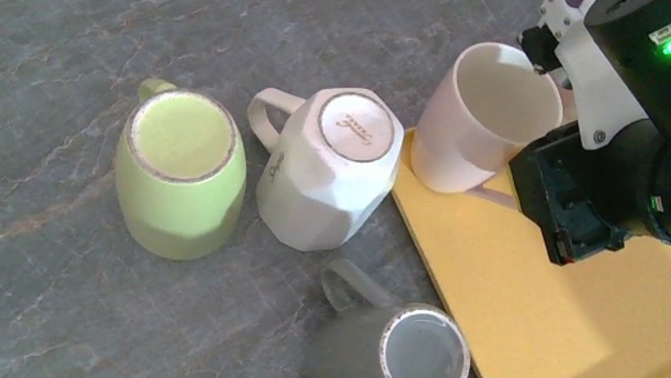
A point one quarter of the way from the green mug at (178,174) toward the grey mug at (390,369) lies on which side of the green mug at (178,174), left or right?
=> right
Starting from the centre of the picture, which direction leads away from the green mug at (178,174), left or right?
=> right
